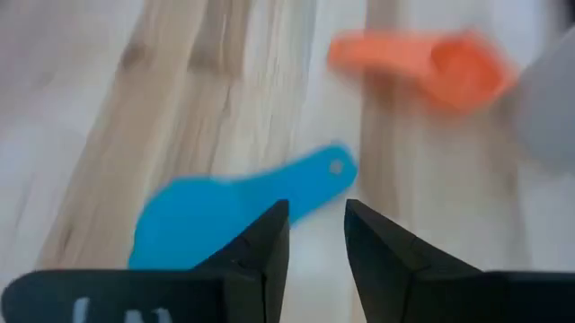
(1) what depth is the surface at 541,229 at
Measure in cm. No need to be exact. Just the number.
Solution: 22
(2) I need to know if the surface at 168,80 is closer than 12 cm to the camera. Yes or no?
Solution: No
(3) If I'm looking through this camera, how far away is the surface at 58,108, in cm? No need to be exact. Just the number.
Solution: 19
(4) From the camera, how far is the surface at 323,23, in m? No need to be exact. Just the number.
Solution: 0.25
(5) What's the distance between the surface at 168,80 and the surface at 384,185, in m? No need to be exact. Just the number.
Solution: 0.17
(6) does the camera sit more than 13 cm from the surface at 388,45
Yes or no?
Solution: Yes
